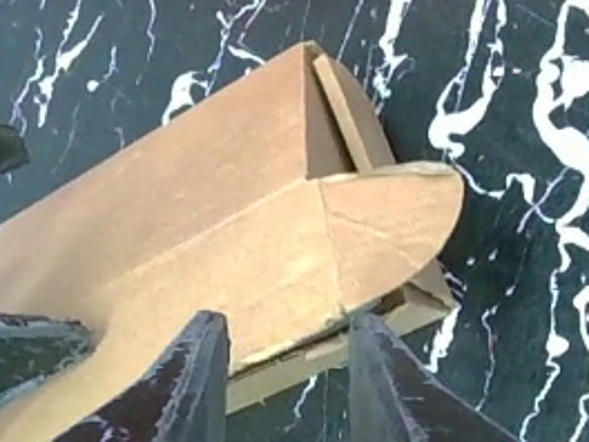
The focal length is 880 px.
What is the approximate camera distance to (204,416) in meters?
0.108

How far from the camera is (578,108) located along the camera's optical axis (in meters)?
0.314

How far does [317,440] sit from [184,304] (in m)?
0.112

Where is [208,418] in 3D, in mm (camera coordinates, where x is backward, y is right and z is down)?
(-114, -11, 26)

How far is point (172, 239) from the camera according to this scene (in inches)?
10.21

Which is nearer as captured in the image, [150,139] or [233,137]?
[233,137]

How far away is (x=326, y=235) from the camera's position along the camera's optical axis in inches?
8.90

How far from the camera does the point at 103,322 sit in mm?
253

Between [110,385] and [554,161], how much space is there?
175mm

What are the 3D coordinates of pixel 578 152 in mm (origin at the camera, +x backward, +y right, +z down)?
(-309, 101, -24)

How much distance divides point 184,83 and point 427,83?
119mm

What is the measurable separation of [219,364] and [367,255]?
9.6 cm

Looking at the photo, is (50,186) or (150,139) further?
(50,186)

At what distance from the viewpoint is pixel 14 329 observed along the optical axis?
22.8cm

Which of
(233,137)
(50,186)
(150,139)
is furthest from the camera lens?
(50,186)

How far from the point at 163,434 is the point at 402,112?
26.9 centimetres

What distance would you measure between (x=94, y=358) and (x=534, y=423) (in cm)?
14.7

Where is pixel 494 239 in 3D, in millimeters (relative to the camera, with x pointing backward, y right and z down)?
(-316, 72, 7)

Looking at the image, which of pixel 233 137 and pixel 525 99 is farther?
pixel 525 99

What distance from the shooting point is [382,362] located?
4.59 inches

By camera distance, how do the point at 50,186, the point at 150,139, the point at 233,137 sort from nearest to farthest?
the point at 233,137 → the point at 150,139 → the point at 50,186

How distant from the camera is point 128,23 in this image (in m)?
0.432

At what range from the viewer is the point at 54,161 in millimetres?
431
